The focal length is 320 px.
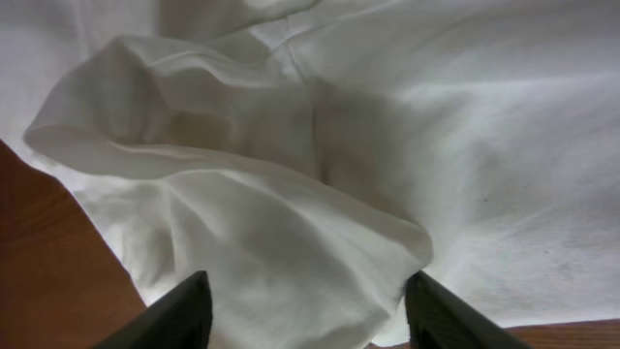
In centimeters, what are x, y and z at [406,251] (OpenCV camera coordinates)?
(3.2, 2.5, 10.5)

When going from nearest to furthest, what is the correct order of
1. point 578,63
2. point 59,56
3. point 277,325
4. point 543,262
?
point 578,63, point 543,262, point 277,325, point 59,56

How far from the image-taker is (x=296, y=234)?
0.354 ft

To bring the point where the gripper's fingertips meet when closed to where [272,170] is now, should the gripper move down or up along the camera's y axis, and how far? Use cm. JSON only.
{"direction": "up", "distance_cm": 3.5}

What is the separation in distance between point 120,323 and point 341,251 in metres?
0.229

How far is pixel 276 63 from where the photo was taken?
103 millimetres

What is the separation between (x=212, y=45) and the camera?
11.3 cm

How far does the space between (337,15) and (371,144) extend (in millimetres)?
41

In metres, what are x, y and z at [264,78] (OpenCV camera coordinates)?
(-0.015, -0.032, 0.105)

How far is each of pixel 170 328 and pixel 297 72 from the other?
0.079m

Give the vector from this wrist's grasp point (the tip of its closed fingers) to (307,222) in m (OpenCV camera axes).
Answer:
(0.000, -0.018, 0.010)

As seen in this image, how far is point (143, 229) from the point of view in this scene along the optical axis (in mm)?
164

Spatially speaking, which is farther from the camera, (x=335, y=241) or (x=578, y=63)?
(x=335, y=241)

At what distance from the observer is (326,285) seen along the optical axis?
109 mm

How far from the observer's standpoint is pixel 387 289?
10.6 cm

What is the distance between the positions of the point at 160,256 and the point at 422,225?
134mm

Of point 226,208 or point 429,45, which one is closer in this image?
point 429,45

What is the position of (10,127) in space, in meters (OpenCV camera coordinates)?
(-0.166, -0.026, 0.171)

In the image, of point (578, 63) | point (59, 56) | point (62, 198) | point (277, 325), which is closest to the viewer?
point (578, 63)

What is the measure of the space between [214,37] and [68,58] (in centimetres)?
8.4

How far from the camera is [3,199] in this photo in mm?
252

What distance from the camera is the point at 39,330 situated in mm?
335

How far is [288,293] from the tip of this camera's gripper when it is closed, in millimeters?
22

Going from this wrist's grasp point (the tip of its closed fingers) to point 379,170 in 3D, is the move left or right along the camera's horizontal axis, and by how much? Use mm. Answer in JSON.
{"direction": "right", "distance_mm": 24}

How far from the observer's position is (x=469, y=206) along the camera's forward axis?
0.326ft

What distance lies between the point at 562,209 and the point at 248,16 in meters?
0.114

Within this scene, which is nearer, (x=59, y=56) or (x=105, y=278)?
(x=59, y=56)
